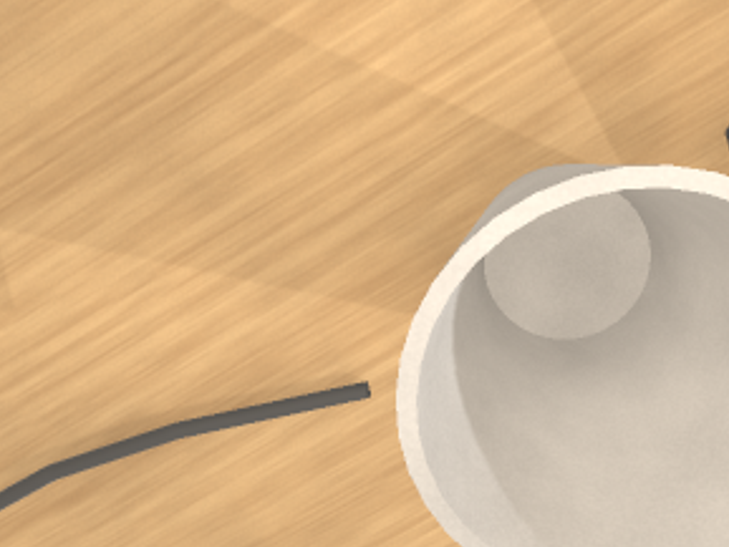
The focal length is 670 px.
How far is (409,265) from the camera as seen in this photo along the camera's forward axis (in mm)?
181

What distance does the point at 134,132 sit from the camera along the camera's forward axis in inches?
7.21

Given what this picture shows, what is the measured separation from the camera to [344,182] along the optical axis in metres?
0.178

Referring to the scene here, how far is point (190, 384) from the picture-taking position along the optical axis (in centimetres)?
20.2

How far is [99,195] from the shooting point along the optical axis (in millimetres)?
190

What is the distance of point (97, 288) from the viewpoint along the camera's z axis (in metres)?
0.197

